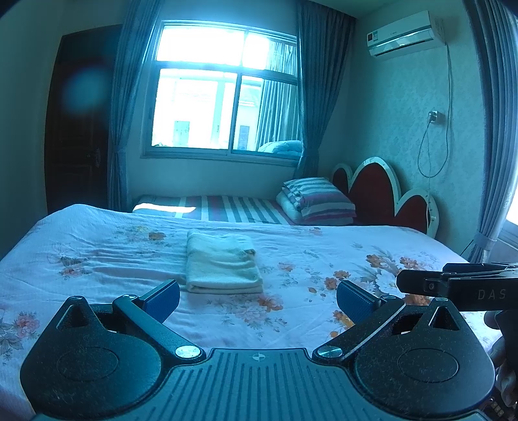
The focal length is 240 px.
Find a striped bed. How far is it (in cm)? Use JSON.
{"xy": [240, 207], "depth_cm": 217.7}
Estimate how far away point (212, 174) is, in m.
2.35
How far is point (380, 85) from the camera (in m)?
1.76
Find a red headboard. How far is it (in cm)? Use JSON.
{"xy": [385, 191], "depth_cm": 179.7}
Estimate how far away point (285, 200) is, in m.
2.23
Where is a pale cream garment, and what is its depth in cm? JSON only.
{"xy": [221, 262], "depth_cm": 62.7}
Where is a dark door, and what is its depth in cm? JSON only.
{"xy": [77, 122], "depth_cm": 174.6}
